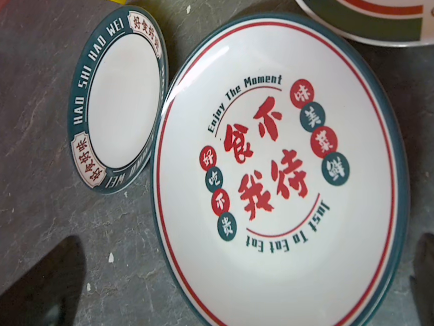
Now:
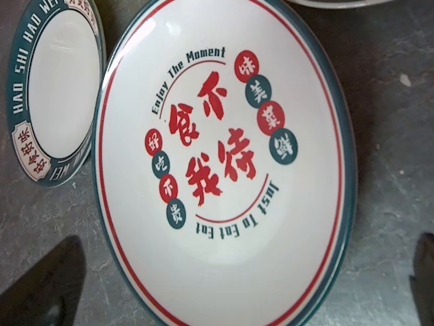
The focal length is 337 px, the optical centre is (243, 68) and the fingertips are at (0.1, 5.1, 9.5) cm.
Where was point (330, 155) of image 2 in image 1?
[382, 179]
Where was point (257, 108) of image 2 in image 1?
[311, 132]
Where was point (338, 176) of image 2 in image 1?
[391, 199]
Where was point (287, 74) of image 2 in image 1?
[342, 103]
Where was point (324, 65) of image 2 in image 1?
[380, 96]
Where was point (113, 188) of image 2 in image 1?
[167, 199]
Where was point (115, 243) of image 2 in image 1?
[168, 251]
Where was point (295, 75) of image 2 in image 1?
[350, 104]
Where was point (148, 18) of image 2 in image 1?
[211, 46]
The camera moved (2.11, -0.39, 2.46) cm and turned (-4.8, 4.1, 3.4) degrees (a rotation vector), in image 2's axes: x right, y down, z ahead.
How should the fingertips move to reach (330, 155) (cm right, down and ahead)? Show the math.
In image 1: (382, 179)
Lens distortion: small
Corrected for the turn = (382, 179) rotated by (4.8, -4.1, -3.4) degrees = (357, 139)
Shift in x = 357 - 330 = 27 px
Pixels from centre = 357 - 243 = 114 px
Depth = (focal length · move right - pixels from centre · move ahead) / shift = (337 · 2.11 - 114 · 2.46) / 27 = (711.07 - 280.44) / 27 = 430.63 / 27 = 15.9 cm
Right of the camera ≈ 4.1 cm
Down from the camera ≈ 3.9 cm
Offset = (right, down, depth) - fingertips = (4.1, 3.9, 15.9) - (0.1, 5.1, 9.5) = (4.0, -1.2, 6.4) cm
Would closing now pinch that exact spot? no
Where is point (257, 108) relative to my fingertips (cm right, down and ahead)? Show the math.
In image 1: (311, 132)
Lens distortion: small
Corrected for the turn = (311, 132) rotated by (4.8, -4.1, -3.4) degrees = (288, 99)
Shift in x = 288 - 257 = 31 px
Pixels from centre = 288 - 243 = 45 px
Depth = (focal length · move right - pixels from centre · move ahead) / shift = (337 · 2.11 - 45 · 2.46) / 31 = (711.07 - 110.7) / 31 = 600.37 / 31 = 19.4 cm
Right of the camera = (x - centre x) · depth / focal length = (257 - 243) · 19.4 / 337 = 0.8 cm
Down from the camera = (y - centre y) · depth / focal length = (108 - 68) · 19.4 / 337 = 2.3 cm
Offset = (right, down, depth) - fingertips = (0.8, 2.3, 19.4) - (0.1, 5.1, 9.5) = (0.7, -2.8, 9.9) cm
Would closing now pinch that exact spot? no
